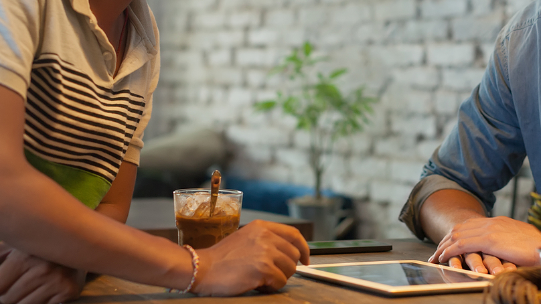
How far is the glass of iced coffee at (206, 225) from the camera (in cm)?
146.5
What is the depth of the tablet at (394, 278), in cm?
138.3
